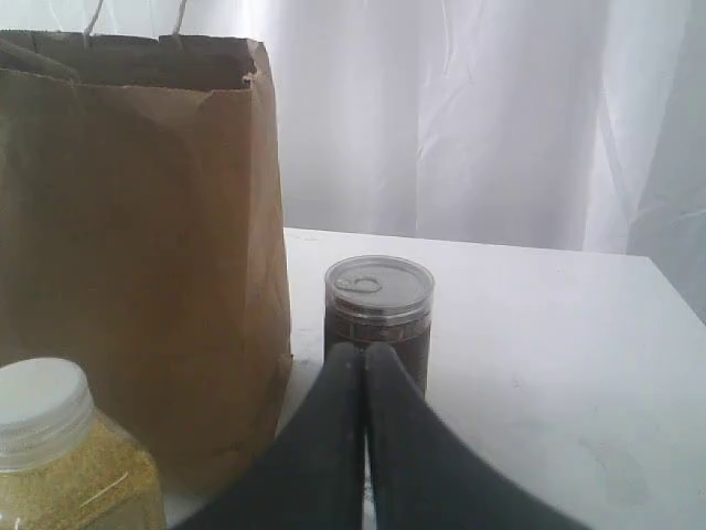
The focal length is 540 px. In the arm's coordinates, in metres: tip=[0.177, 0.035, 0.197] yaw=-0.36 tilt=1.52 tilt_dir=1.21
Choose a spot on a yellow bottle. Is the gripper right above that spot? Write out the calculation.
Yellow bottle: pixel (61, 453)
Going straight down, the gripper lands: below the image
Gap right in the image ≈ -0.100 m
Gap up in the image ≈ 0.053 m
Image right, in the arm's axes = (cos(yaw), sin(yaw)) = (cos(-0.36), sin(-0.36)) = (0.936, -0.352)
Image up, in the arm's axes = (-sin(yaw), cos(yaw)) = (0.352, 0.936)
Move = gap right × image right + gap up × image up = -0.100 × (0.936, -0.352) + 0.053 × (0.352, 0.936) = (-0.075, 0.085) m
Goal = tip + move = (0.177, 0.035) + (-0.075, 0.085) = (0.102, 0.120) m
Distance to move = √((-0.075)² + 0.085²) = 0.113 m
Lined up (within 0.02 m)? 0.113 ≥ 0.02, so no
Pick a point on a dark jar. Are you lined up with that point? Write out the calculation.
Dark jar: pixel (377, 315)
Going straight down, the gripper lands: below the image
Gap right in the image ≈ 0.023 m
Gap up in the image ≈ 0.199 m
Image right, in the arm's axes = (cos(yaw), sin(yaw)) = (cos(-0.36), sin(-0.36)) = (0.936, -0.352)
Image up, in the arm's axes = (-sin(yaw), cos(yaw)) = (0.352, 0.936)
Move = gap right × image right + gap up × image up = 0.023 × (0.936, -0.352) + 0.199 × (0.352, 0.936) = (0.092, 0.178) m
Goal = tip + move = (0.177, 0.035) + (0.092, 0.178) = (0.269, 0.213) m
Distance to move = √(0.092² + 0.178²) = 0.200 m
Lined up (within 0.02 m)? 0.200 ≥ 0.02, so no
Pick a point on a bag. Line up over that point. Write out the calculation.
Bag: pixel (134, 244)
Going straight down, the gripper lands: below the image
Gap right in the image ≈ -0.103 m
Gap up in the image ≈ 0.147 m
Image right, in the arm's axes = (cos(yaw), sin(yaw)) = (cos(-0.36), sin(-0.36)) = (0.936, -0.352)
Image up, in the arm's axes = (-sin(yaw), cos(yaw)) = (0.352, 0.936)
Move = gap right × image right + gap up × image up = -0.103 × (0.936, -0.352) + 0.147 × (0.352, 0.936) = (-0.045, 0.174) m
Goal = tip + move = (0.177, 0.035) + (-0.045, 0.174) = (0.132, 0.209) m
Distance to move = √((-0.045)² + 0.174²) = 0.180 m
Already lined up (within 0.02 m)? 0.180 ≥ 0.02, so no
